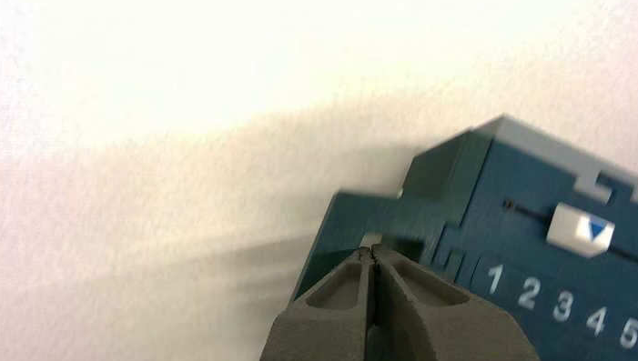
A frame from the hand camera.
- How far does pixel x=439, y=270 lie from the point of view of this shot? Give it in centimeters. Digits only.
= 14.0
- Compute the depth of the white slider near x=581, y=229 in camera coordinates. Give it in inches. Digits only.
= 5.1
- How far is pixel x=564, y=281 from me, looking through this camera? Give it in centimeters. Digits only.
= 14.1
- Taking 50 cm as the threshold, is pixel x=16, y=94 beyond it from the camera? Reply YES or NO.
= NO.
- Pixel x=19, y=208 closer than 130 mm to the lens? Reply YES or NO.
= NO.
